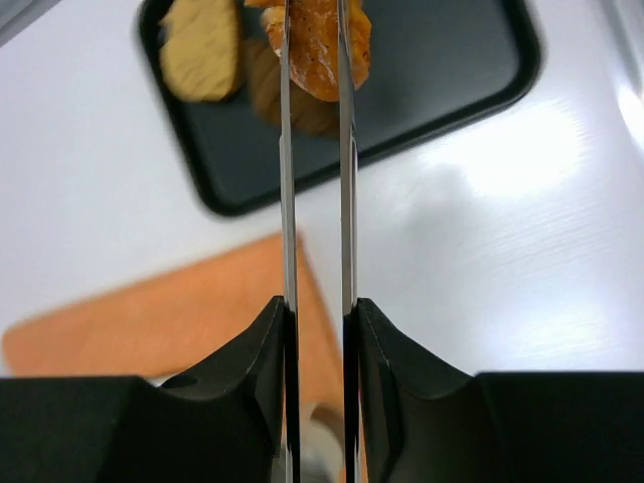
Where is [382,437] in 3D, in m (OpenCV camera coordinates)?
(0.010, 0.035, 0.072)

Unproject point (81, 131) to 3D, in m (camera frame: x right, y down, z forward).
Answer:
(-0.294, -0.136, 0.464)

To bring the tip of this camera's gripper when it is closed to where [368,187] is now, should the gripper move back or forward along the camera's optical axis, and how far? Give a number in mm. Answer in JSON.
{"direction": "forward", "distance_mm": 232}

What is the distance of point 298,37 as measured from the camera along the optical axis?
17.4cm

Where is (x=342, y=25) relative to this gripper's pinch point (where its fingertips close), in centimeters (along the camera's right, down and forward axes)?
(0.8, -11.6, 1.9)

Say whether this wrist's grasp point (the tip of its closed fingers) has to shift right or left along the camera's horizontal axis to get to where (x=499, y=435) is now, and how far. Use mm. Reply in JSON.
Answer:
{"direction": "right", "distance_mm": 17}

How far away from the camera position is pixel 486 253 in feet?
1.181

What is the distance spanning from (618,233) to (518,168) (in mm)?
97

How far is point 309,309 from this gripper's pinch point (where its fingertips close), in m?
0.255

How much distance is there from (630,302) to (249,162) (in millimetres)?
375

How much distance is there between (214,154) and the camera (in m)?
0.423

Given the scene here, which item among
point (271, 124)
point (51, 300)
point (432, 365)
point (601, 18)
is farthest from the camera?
point (51, 300)

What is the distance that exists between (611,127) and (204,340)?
442 millimetres

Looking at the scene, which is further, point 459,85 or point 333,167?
point 333,167

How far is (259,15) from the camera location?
383 millimetres

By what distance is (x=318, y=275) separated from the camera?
0.409m

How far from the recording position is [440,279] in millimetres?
375

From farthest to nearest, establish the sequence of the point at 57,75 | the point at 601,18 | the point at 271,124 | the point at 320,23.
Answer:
the point at 57,75 > the point at 271,124 > the point at 601,18 > the point at 320,23

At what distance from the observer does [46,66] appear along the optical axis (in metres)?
0.463

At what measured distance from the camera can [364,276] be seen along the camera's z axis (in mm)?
396

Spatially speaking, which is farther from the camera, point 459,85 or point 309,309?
point 309,309

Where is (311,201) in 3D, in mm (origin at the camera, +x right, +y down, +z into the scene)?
(-18, -45, 400)

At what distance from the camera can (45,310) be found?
52.4 centimetres

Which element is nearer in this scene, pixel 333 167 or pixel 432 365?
pixel 432 365

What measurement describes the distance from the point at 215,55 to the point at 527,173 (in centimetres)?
31.0

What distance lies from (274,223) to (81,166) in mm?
258

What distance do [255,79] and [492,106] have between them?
0.682 ft
